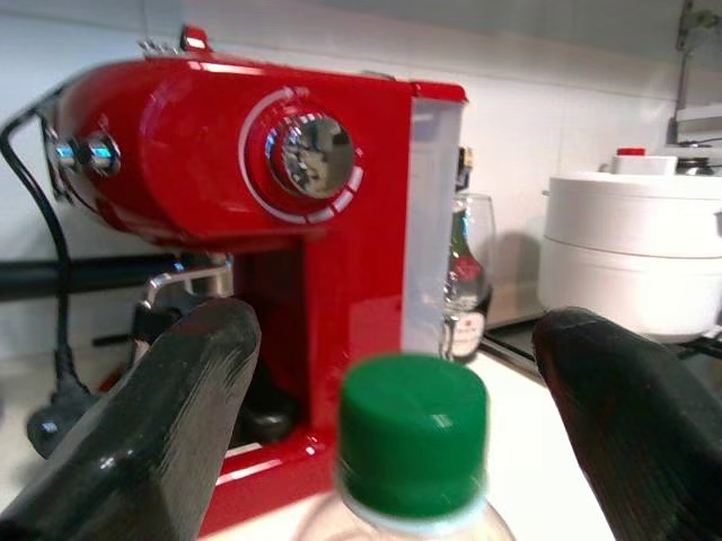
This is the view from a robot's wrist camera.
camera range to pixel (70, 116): 219 mm
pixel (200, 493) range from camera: 71 mm
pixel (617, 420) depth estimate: 71 mm
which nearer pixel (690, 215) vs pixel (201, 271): Pixel (201, 271)
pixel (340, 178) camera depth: 244 mm
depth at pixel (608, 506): 75 mm
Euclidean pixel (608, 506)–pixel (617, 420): 16 mm
